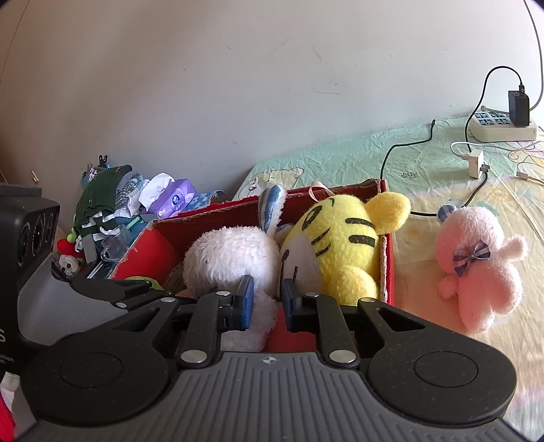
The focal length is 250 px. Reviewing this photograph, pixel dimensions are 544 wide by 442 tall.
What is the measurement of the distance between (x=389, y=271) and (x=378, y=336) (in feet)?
0.244

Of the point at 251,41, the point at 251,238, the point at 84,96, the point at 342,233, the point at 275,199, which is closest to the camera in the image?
the point at 342,233

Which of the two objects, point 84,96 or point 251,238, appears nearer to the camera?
point 251,238

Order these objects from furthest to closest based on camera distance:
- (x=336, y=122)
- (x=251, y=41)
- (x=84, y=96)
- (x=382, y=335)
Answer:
(x=84, y=96) → (x=336, y=122) → (x=251, y=41) → (x=382, y=335)

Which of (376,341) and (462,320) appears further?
(462,320)

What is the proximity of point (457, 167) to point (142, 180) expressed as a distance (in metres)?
0.838

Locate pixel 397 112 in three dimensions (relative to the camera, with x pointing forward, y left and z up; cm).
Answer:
(52.1, -30.8, 26.4)

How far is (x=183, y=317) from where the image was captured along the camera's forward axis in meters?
0.084

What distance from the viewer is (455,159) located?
1.188 ft

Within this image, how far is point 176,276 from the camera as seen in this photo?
0.343 m

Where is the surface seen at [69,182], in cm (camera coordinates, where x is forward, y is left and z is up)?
(100.8, 104.7, 20.2)

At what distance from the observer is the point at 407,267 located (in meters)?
0.262

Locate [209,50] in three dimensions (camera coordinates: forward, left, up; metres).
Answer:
(0.524, 0.154, 0.429)

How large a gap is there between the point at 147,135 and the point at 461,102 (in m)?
0.924

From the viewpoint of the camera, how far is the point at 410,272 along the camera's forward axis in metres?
0.256

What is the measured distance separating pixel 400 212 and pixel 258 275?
0.323 ft

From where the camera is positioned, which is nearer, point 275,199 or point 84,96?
point 275,199

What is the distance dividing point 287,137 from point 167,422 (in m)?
0.667

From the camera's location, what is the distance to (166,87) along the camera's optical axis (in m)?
0.613

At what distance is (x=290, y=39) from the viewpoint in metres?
0.473

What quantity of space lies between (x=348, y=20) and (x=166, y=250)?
0.581 meters

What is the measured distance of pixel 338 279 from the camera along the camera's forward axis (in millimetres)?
127

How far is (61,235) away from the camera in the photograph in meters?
0.917
